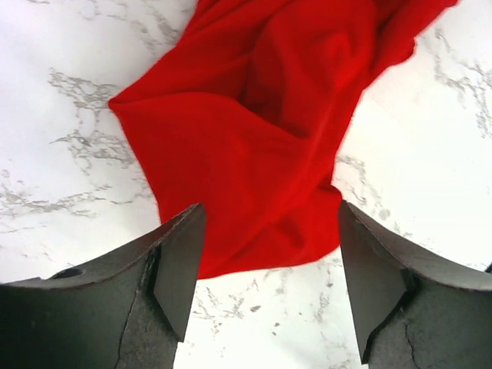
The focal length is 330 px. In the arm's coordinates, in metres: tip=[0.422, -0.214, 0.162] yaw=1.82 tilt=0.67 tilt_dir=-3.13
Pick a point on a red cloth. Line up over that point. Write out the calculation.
Red cloth: at (236, 123)
Going straight down, the gripper lands at: (254, 178)
Error right in the image ≈ -0.010 m
Error up in the image ≈ 0.034 m
Image right, in the arm's axes = (cos(yaw), sin(yaw)) = (cos(1.82), sin(1.82)) = (-0.247, 0.969)
Image up, in the arm's axes = (-sin(yaw), cos(yaw)) = (-0.969, -0.247)
Move = error right × image right + error up × image up = -0.010 × (-0.247, 0.969) + 0.034 × (-0.969, -0.247) = (-0.030, -0.018) m
Goal = tip + move = (0.422, -0.214) + (-0.030, -0.018) = (0.392, -0.232) m
Distance to move = √((-0.030)² + (-0.018)²) = 0.035 m
Lined up before the move (within 0.02 m)? 0.035 ≥ 0.02, so no
